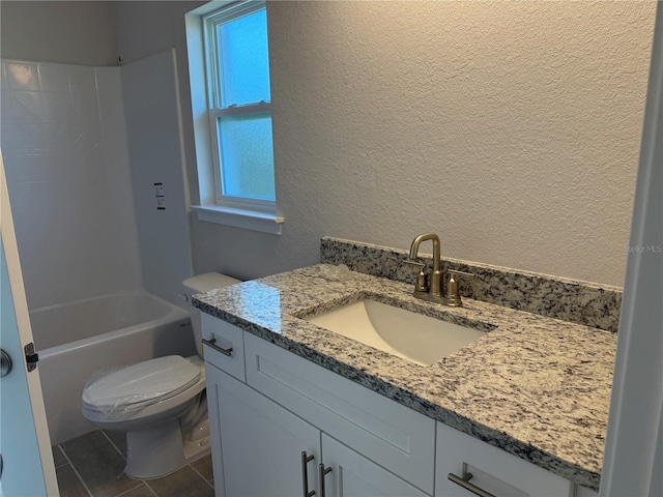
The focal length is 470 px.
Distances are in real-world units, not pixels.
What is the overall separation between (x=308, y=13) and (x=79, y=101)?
190 cm

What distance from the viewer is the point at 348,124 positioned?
5.17ft

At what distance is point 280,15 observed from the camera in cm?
173

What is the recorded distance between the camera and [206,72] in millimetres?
2328

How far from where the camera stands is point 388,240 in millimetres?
1538

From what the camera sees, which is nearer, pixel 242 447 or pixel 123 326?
pixel 242 447

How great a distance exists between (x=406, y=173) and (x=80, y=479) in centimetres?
180

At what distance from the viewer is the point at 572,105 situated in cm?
108

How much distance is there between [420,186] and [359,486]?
826 millimetres

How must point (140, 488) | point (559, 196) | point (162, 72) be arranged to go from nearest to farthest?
point (559, 196) < point (140, 488) < point (162, 72)

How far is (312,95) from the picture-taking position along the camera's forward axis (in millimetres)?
1678

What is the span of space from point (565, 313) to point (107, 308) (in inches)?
112

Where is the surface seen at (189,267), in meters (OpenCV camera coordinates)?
(-0.79, 0.11, 2.63)

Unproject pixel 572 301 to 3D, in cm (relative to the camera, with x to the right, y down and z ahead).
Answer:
(58, 13, 115)

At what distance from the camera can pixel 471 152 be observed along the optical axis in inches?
50.5

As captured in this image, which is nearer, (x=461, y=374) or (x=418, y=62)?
(x=461, y=374)

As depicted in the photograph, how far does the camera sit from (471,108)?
1.26 metres

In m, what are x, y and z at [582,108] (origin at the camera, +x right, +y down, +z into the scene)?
(0.57, -0.32, 1.07)

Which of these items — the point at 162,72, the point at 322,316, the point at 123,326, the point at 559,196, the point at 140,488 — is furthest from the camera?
the point at 123,326

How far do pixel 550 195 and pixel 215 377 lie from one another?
1.07 metres

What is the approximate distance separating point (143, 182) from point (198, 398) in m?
1.44

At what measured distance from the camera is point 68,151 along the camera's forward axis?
288 cm

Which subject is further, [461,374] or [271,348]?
[271,348]
